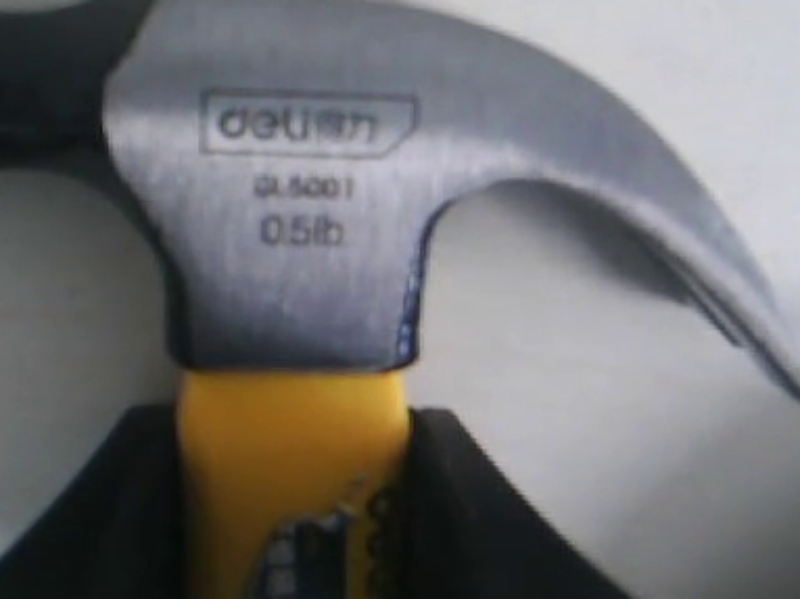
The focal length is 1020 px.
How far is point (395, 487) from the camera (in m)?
0.10
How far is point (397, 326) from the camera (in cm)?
9.9
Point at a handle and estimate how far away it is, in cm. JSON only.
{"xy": [293, 453], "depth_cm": 10.2}
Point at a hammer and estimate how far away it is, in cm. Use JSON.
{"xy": [283, 134], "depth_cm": 9.3}
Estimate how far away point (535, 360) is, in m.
0.13
